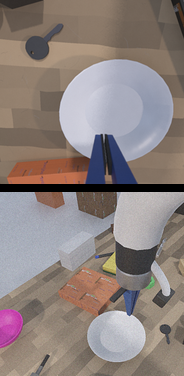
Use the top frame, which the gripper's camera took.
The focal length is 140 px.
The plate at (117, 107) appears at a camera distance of 195 mm.
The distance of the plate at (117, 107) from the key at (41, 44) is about 129 mm.
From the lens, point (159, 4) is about 162 mm away.
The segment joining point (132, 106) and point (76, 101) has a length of 79 mm.
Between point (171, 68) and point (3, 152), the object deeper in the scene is point (3, 152).
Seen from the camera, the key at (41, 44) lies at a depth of 171 mm.
